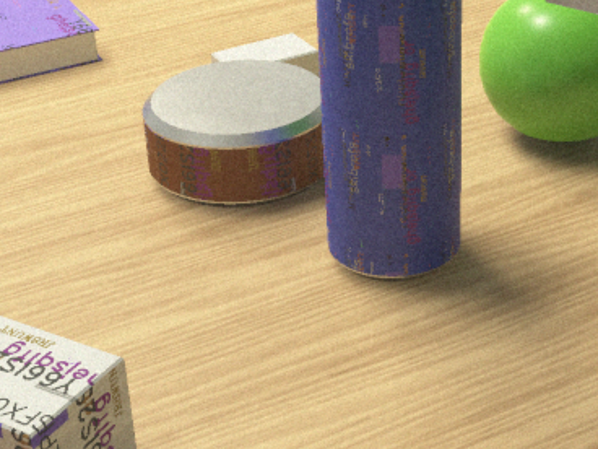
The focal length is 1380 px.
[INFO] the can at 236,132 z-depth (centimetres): 57
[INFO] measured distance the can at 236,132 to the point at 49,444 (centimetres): 20
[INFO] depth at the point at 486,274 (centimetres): 54
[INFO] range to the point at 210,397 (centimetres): 48
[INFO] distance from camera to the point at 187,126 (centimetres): 58
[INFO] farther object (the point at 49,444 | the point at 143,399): point at 143,399
